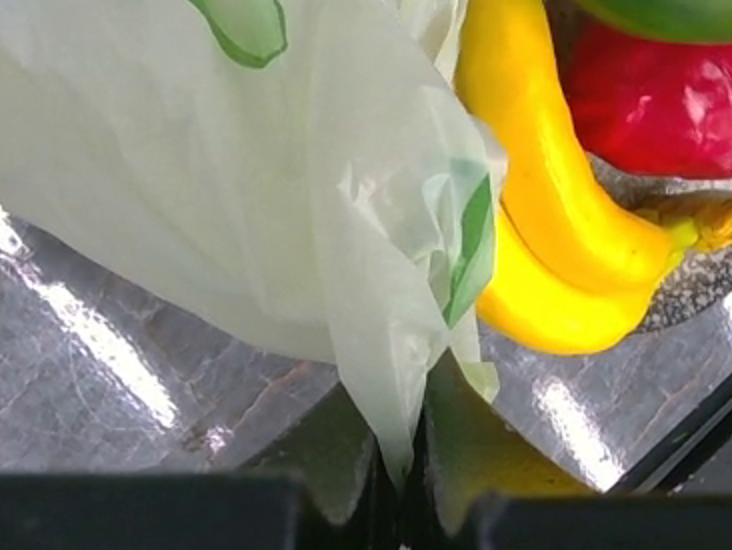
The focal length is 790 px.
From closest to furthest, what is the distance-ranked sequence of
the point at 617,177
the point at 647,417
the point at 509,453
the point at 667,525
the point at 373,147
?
1. the point at 667,525
2. the point at 509,453
3. the point at 373,147
4. the point at 617,177
5. the point at 647,417

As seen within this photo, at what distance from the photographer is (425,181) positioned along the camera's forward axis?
4.26 inches

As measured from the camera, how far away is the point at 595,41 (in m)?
0.289

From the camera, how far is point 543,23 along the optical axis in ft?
0.897

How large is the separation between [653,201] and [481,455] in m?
0.317

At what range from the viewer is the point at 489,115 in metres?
0.276

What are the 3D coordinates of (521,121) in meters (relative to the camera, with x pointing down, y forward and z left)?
(-0.055, 0.273, -0.055)

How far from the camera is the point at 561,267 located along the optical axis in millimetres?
303

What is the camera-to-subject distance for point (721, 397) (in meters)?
0.451

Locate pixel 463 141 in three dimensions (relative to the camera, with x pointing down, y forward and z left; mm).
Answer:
(-19, 111, -14)

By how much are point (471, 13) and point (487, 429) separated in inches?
8.25

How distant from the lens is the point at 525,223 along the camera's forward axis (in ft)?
0.953

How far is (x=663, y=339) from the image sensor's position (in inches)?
16.63

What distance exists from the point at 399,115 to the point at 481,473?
0.171 ft

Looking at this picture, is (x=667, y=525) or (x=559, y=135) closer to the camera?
(x=667, y=525)

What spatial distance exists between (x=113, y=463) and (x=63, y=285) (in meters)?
0.078

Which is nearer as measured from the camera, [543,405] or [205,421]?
[205,421]

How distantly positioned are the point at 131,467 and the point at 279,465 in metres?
0.275

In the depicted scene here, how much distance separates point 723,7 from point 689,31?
0.012 m

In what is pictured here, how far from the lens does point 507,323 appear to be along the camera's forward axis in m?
0.312

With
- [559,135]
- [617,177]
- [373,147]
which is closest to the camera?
[373,147]

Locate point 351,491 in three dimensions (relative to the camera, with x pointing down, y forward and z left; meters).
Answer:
(0.020, 0.075, 0.001)

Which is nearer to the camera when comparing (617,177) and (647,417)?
(617,177)
